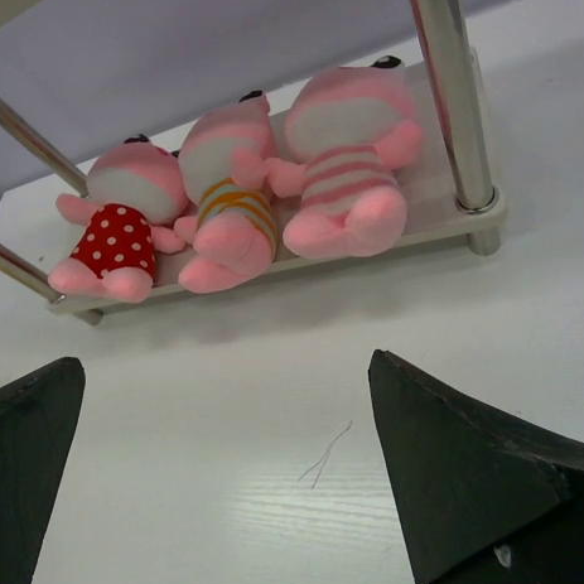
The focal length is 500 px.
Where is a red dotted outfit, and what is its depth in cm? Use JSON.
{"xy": [117, 241], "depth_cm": 48.1}
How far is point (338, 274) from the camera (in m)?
0.492
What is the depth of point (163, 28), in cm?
63.0
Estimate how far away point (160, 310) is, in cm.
59.2
